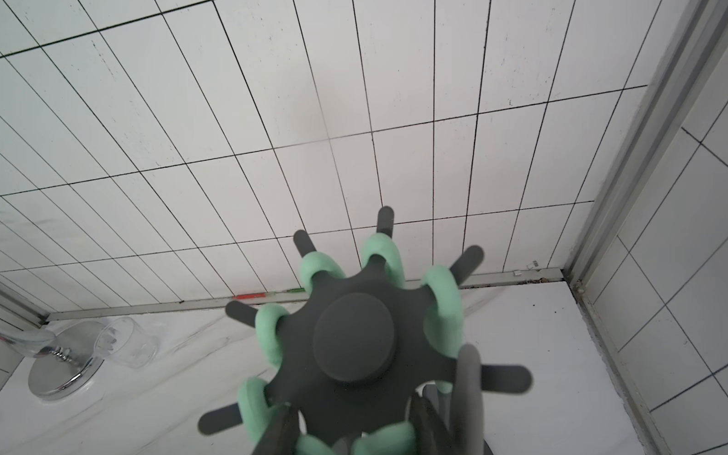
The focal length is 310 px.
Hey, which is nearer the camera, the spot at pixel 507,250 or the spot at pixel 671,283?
spot at pixel 671,283
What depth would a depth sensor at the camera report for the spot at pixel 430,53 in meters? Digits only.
0.342
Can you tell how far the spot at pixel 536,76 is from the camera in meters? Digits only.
0.357
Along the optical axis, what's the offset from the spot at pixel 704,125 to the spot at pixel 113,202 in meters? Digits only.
0.150
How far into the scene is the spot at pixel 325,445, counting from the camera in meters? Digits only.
0.086
